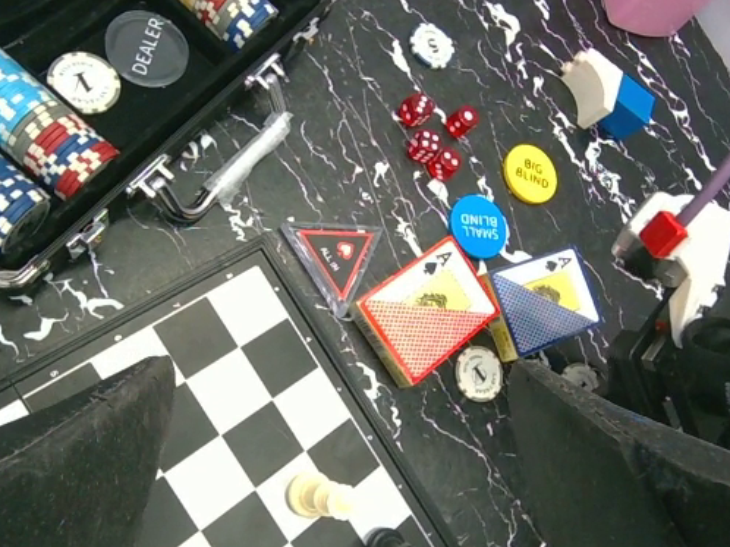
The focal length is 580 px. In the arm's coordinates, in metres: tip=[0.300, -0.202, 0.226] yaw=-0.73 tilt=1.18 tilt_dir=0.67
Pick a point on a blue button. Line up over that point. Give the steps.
Blue button: pixel (480, 220)
Going straight down, the gripper lands at: (211, 421)
Gap right in the image: about 0.192 m
Gap up in the image: about 0.157 m
Image right, in the arm's axes = (cos(yaw), sin(yaw)) = (cos(-0.73), sin(-0.73)) = (0.745, -0.667)
Image up, in the arm's axes = (-sin(yaw), cos(yaw)) = (0.667, 0.745)
Move = gap right * image right + gap up * image up = 0.192 * (0.745, -0.667) + 0.157 * (0.667, 0.745) = (0.248, -0.011) m
Target = tip + move = (0.300, -0.202) + (0.248, -0.011) = (0.548, -0.213) m
Length of the move = sqrt(0.248^2 + (-0.011)^2) = 0.248 m
Lined up to begin with (within 0.02 m)? 0.248 >= 0.02, so no
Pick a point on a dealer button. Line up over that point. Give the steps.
Dealer button: pixel (147, 47)
Going straight down, the gripper lands at: (211, 421)
Gap right in the image: about -0.057 m
Gap up in the image: about 0.227 m
Image right, in the arm's axes = (cos(yaw), sin(yaw)) = (cos(-0.73), sin(-0.73)) = (0.745, -0.667)
Image up, in the arm's axes = (-sin(yaw), cos(yaw)) = (0.667, 0.745)
Move = gap right * image right + gap up * image up = -0.057 * (0.745, -0.667) + 0.227 * (0.667, 0.745) = (0.109, 0.207) m
Target = tip + move = (0.300, -0.202) + (0.109, 0.207) = (0.409, 0.005) m
Length of the move = sqrt(0.109^2 + 0.207^2) = 0.234 m
Lined up to begin with (within 0.02 m)? 0.234 >= 0.02, so no
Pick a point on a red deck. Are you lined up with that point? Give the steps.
Red deck: pixel (425, 307)
Going straight down, the gripper lands at: (211, 421)
Gap right in the image: about 0.135 m
Gap up in the image: about 0.080 m
Image right, in the arm's axes = (cos(yaw), sin(yaw)) = (cos(-0.73), sin(-0.73)) = (0.745, -0.667)
Image up, in the arm's axes = (-sin(yaw), cos(yaw)) = (0.667, 0.745)
Move = gap right * image right + gap up * image up = 0.135 * (0.745, -0.667) + 0.080 * (0.667, 0.745) = (0.154, -0.030) m
Target = tip + move = (0.300, -0.202) + (0.154, -0.030) = (0.454, -0.232) m
Length of the move = sqrt(0.154^2 + (-0.030)^2) = 0.157 m
Lined up (within 0.02 m)? 0.157 >= 0.02, so no
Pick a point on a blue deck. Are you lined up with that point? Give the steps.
Blue deck: pixel (550, 298)
Going straight down, the gripper lands at: (211, 421)
Gap right in the image: about 0.243 m
Gap up in the image: about 0.099 m
Image right, in the arm's axes = (cos(yaw), sin(yaw)) = (cos(-0.73), sin(-0.73)) = (0.745, -0.667)
Image up, in the arm's axes = (-sin(yaw), cos(yaw)) = (0.667, 0.745)
Move = gap right * image right + gap up * image up = 0.243 * (0.745, -0.667) + 0.099 * (0.667, 0.745) = (0.247, -0.088) m
Target = tip + move = (0.300, -0.202) + (0.247, -0.088) = (0.547, -0.290) m
Length of the move = sqrt(0.247^2 + (-0.088)^2) = 0.262 m
Lined up (within 0.02 m)? 0.262 >= 0.02, so no
